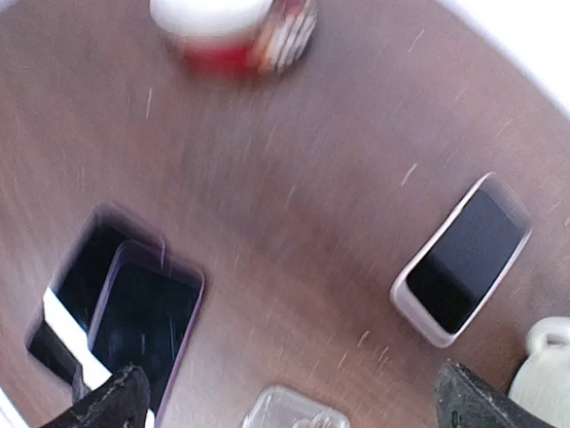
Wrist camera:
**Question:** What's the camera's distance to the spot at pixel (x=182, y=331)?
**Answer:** about 0.256 m

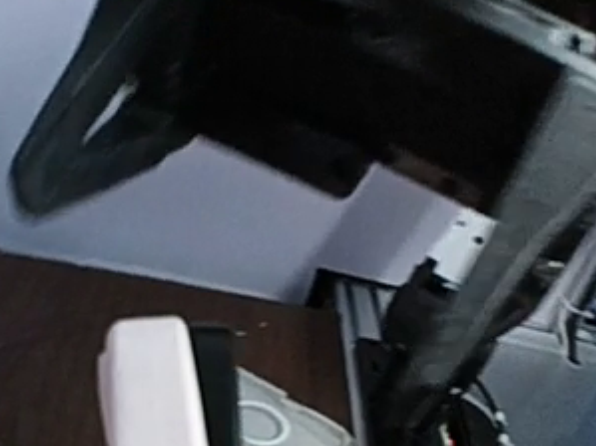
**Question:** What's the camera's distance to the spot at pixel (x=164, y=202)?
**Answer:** about 0.709 m

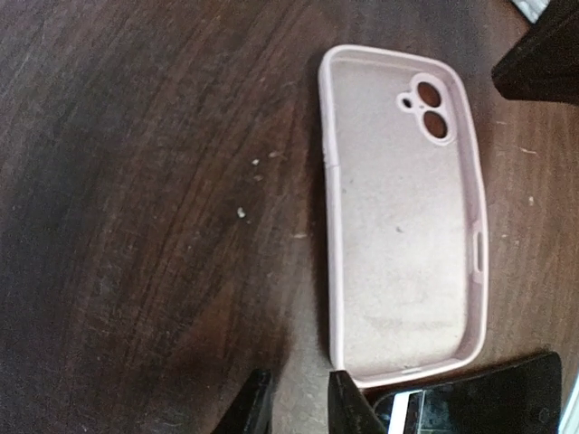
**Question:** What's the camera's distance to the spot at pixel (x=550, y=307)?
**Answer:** about 0.146 m

